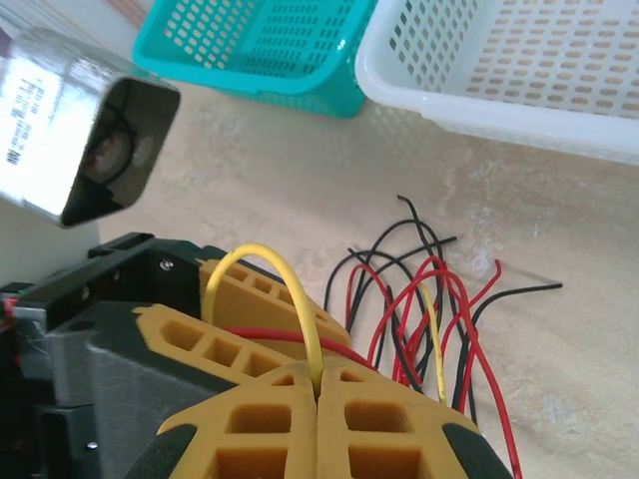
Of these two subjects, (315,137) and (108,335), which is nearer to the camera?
(108,335)

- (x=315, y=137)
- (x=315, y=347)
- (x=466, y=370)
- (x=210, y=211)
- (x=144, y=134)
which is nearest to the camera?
(x=315, y=347)

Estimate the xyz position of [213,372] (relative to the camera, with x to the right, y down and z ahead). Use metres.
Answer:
(-0.024, 0.032, 0.092)

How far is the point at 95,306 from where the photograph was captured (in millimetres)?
106

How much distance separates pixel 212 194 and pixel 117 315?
1.176ft

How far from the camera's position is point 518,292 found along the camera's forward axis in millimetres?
280

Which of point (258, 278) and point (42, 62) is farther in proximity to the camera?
point (258, 278)

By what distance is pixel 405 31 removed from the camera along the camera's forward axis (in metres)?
0.29

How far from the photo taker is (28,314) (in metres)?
0.10

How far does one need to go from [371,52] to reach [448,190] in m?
0.13

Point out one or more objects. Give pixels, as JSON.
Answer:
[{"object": "yellow cable", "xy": [270, 254]}]

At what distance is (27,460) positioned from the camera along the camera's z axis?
0.329 feet

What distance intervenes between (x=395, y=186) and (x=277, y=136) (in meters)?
0.15

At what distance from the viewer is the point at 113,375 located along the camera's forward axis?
88mm

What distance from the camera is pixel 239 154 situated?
445 millimetres

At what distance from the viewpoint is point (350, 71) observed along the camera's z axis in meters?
0.31

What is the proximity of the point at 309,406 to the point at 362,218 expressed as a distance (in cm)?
29.0

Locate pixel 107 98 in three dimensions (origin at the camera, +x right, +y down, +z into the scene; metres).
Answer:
(-0.050, -0.033, 0.094)
